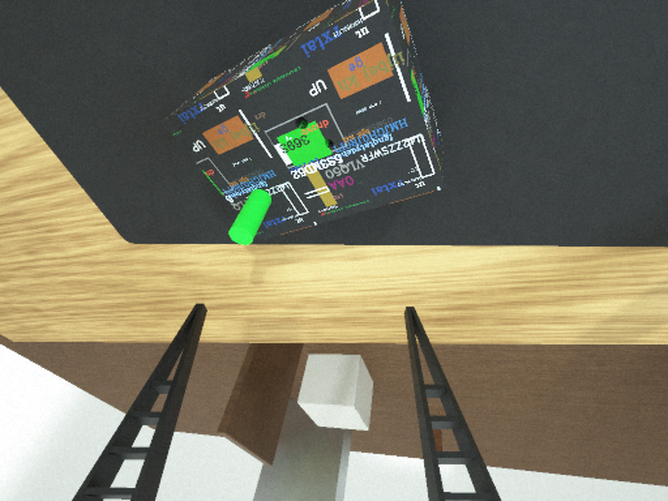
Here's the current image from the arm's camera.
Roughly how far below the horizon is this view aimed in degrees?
43
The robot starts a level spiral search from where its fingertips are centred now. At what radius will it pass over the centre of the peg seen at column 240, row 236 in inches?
2
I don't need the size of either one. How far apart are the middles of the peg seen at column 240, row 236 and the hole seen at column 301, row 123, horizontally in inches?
2
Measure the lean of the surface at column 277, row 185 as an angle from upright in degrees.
90
